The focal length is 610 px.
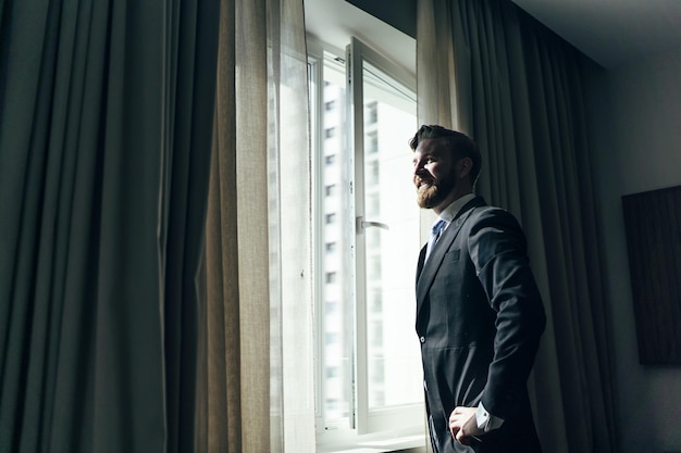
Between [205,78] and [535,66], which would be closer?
[205,78]

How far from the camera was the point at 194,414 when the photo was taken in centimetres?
141

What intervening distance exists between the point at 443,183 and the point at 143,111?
870 millimetres

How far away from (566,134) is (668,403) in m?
1.46

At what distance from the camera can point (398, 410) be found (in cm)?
253

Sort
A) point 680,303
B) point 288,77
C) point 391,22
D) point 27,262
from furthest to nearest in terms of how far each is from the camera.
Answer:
point 680,303
point 391,22
point 288,77
point 27,262

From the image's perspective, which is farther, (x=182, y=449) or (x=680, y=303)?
(x=680, y=303)

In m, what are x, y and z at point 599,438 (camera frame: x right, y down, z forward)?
(1.22, 0.99, 2.88)

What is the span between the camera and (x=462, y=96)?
2.52 metres

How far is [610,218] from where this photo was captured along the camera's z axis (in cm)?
343

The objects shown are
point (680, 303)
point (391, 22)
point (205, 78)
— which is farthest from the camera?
point (680, 303)

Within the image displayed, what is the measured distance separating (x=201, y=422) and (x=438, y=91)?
1.60m

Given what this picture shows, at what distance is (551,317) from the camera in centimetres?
267

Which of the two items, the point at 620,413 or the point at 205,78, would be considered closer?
the point at 205,78

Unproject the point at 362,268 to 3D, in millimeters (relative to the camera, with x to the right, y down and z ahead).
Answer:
(87, 166, 2395)

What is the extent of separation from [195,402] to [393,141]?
1.68 m

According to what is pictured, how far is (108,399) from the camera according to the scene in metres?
1.27

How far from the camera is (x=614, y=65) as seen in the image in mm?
3477

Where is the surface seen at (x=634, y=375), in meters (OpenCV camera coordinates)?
(1.54, 0.78, 3.22)

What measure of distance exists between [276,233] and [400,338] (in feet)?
3.66

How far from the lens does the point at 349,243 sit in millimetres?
2383

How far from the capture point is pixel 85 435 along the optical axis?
4.11 ft

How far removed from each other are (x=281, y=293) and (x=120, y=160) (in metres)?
0.59
